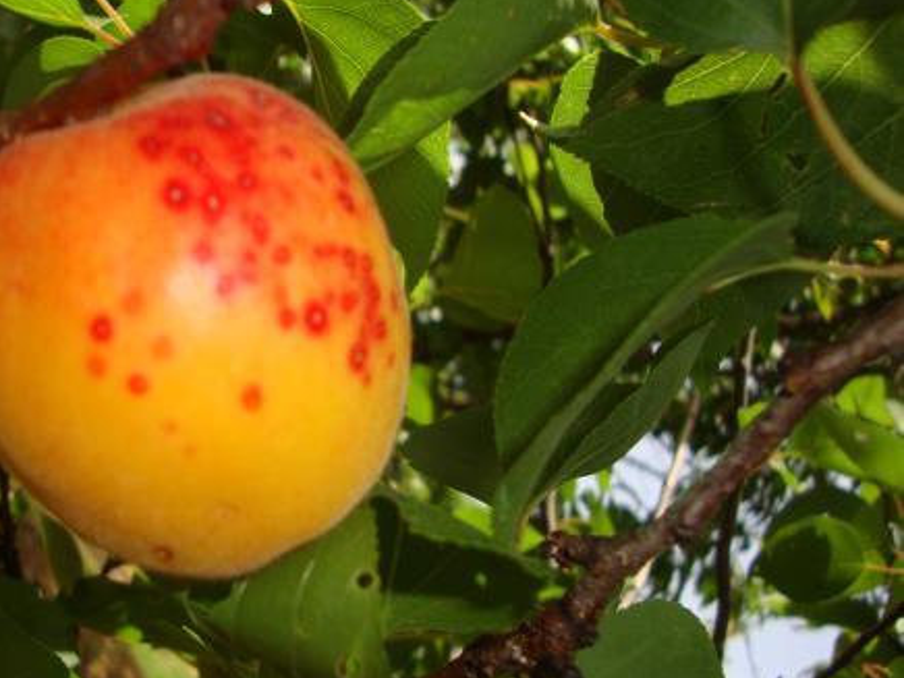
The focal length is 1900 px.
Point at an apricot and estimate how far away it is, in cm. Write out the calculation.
Position in the image: (179, 324)
Edge pixels: (92, 121), (278, 552)
Span in pixels = sqrt((278 - 92)^2 + (552 - 121)^2) = 469 px
Real span ≈ 4.5 cm
Depth = focal length * real span / span in pixels = 1900 * 4.5 / 469 = 18.2 cm
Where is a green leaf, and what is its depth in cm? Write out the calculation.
Position in the image: (606, 336)
Edge pixels: (494, 506), (780, 216)
Span in pixels = sqrt((780 - 494)^2 + (506 - 216)^2) = 407 px
Real span ≈ 4.6 cm
Depth = focal length * real span / span in pixels = 1900 * 4.6 / 407 = 21.5 cm
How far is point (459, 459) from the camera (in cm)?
25.7
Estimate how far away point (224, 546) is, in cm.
18.9
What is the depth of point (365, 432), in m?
0.189
